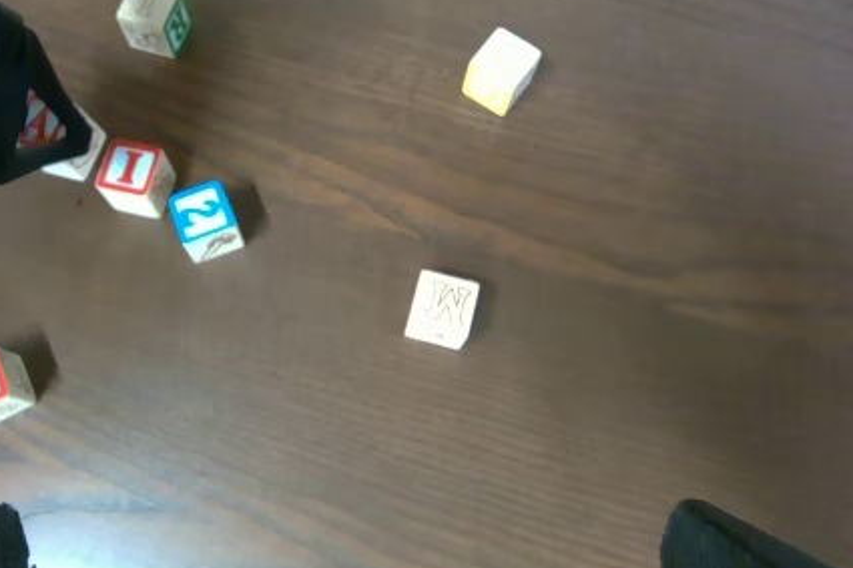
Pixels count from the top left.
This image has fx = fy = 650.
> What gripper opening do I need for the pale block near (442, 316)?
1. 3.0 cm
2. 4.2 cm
1. 3.0 cm
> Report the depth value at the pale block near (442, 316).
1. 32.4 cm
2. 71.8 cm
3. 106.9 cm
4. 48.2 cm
1. 32.4 cm
